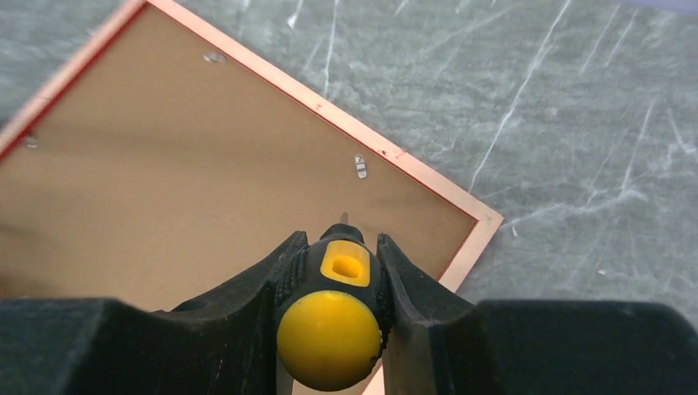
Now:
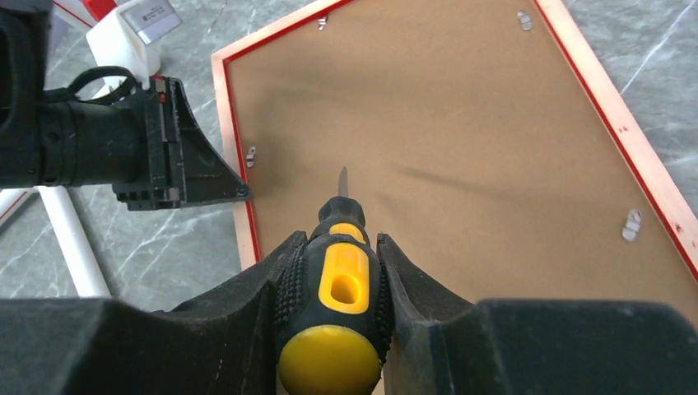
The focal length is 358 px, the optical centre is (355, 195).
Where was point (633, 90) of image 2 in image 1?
[494, 154]
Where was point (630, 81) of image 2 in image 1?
[491, 146]
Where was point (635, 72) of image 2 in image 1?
[494, 137]
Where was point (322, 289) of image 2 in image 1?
moved
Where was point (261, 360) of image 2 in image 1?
on the gripper
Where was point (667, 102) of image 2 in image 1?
[520, 164]
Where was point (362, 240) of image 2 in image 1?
moved
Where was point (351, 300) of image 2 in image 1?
moved
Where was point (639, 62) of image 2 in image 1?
[496, 129]
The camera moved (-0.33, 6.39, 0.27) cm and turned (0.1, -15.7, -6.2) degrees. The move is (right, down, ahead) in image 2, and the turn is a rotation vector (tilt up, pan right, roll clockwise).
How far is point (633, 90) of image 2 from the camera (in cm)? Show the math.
Same point in image 1: (494, 154)
Lens distortion: small
Corrected for the turn = (494, 154) rotated by (-0.1, 15.7, 6.2) degrees = (628, 172)
Disparity in y = 172 − 90 = 82 px
Pixels from centre = 172 − 195 = -23 px
Depth = (focal length × move down − pixels from centre × move ahead) ÷ disparity = (358 × 6.39 − (-23) × 0.27) ÷ 82 = (2287.62 − (-6.21)) ÷ 82 = 2293.83 ÷ 82 = 28.0 cm
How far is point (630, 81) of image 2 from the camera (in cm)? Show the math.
Same point in image 1: (491, 146)
Lens distortion: small
Corrected for the turn = (491, 146) rotated by (-0.1, 15.7, 6.2) degrees = (625, 162)
Disparity in y = 162 − 81 = 81 px
Pixels from centre = 162 − 195 = -33 px
Depth = (focal length × move down − pixels from centre × move ahead) ÷ disparity = (358 × 6.39 − (-33) × 0.27) ÷ 81 = (2287.62 − (-8.91)) ÷ 81 = 2296.53 ÷ 81 = 28.4 cm
